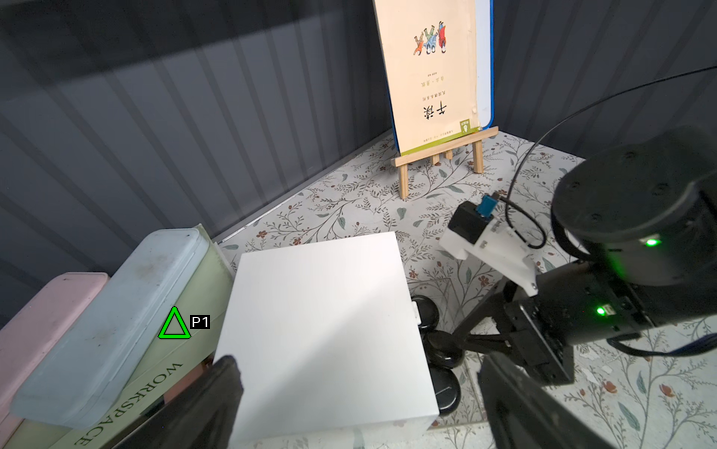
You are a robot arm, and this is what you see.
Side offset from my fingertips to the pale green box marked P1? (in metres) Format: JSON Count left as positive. {"left_m": 0.204}
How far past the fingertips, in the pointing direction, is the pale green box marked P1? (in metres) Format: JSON {"estimate_m": 0.142}
